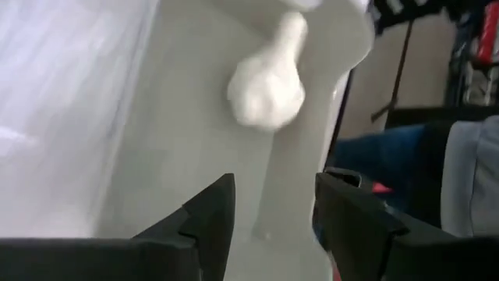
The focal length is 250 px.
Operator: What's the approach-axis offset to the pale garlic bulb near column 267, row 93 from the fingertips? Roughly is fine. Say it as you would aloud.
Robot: eight centimetres
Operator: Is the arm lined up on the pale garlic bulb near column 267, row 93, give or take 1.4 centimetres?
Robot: no
